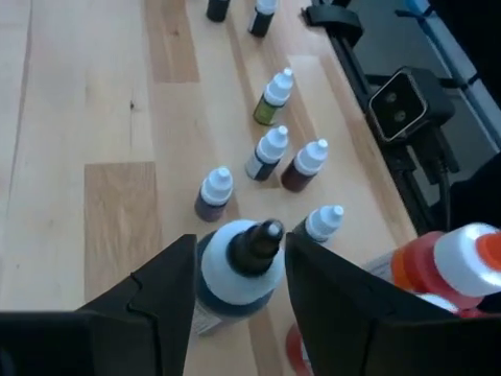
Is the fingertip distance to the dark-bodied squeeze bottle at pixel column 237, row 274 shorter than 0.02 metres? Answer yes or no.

Yes.

